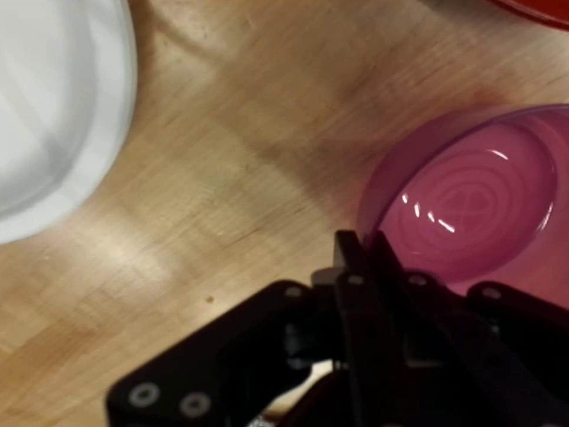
the pink bowl at pixel (491, 207) observed depth: 0.194 meters.
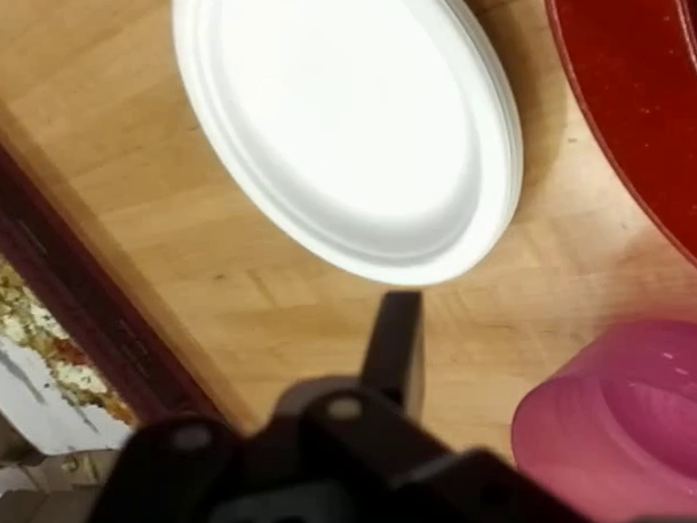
the spot at (579, 269) observed depth: 0.301 meters.
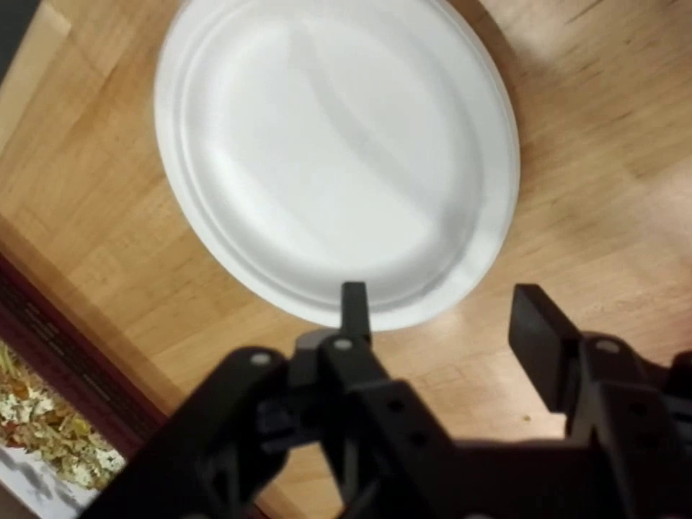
the spot at (632, 138) observed depth: 0.170 meters.
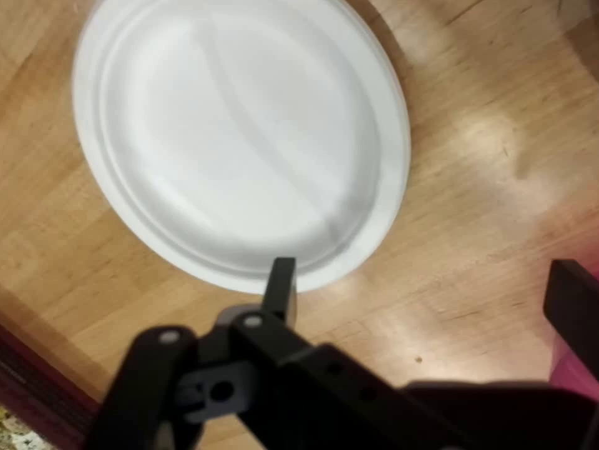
the spot at (122, 99) observed depth: 0.213 meters.
